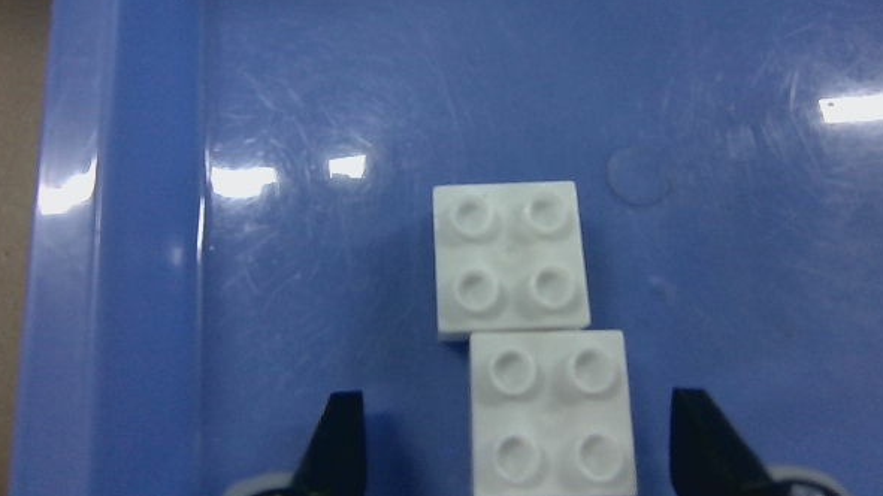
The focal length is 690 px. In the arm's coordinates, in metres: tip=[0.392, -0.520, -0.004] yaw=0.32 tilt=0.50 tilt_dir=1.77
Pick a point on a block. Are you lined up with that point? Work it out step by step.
Block: at (553, 439)
Going straight down, the gripper lands at: (515, 421)
Offset right in the image ≈ 0.005 m
Offset up in the image ≈ -0.005 m
Image right, in the arm's axes = (cos(yaw), sin(yaw)) = (cos(0.32), sin(0.32)) = (0.949, 0.315)
Image up, in the arm's axes = (-sin(yaw), cos(yaw)) = (-0.315, 0.949)
Move = offset right × image right + offset up × image up = 0.005 × (0.949, 0.315) + (-0.005) × (-0.315, 0.949) = (0.006, -0.003) m
New position = tip + move = (0.392, -0.520) + (0.006, -0.003) = (0.398, -0.523) m
Distance to move = √(0.006² + (-0.003)²) = 0.007 m
Lined up (within 0.02 m)? 0.007 < 0.02, so yes
